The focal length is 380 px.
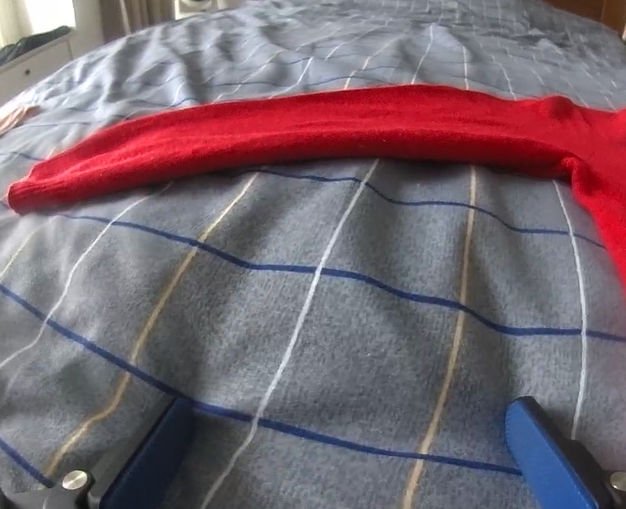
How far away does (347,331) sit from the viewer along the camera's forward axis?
0.104 m

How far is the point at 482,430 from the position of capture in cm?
8.0

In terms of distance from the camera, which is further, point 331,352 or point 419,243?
point 419,243

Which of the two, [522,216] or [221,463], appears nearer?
[221,463]

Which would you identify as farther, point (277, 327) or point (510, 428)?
point (277, 327)

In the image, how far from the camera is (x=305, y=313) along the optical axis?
11.0cm

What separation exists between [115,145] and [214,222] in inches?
5.04

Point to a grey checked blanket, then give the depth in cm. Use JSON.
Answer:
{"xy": [290, 318], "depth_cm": 10.9}

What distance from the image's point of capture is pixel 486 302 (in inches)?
4.31

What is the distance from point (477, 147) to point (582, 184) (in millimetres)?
61

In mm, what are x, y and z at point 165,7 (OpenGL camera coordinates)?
(-856, 1411, -1675)

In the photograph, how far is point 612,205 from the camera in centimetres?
14.2

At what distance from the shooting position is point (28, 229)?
6.07 inches

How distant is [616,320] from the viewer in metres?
0.100

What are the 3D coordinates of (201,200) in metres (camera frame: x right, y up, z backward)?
(-0.048, 0.023, -0.155)

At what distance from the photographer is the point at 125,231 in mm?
143

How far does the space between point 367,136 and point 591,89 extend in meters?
0.436

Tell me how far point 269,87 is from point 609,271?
0.264m
